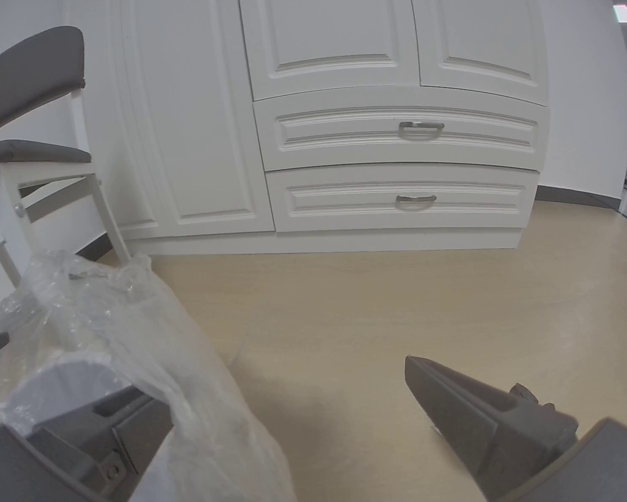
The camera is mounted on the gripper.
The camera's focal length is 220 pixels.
Give me the depth of the spot at (396,59).

approx. 38.6 cm

Need to know the nearer one: the spot at (343,415) or the spot at (271,341).

the spot at (343,415)

How much distance separates the camera from the spot at (487,290)?

approx. 45.7 cm

Looking at this photo, what's the depth of the spot at (302,97)?

approx. 45.1 cm

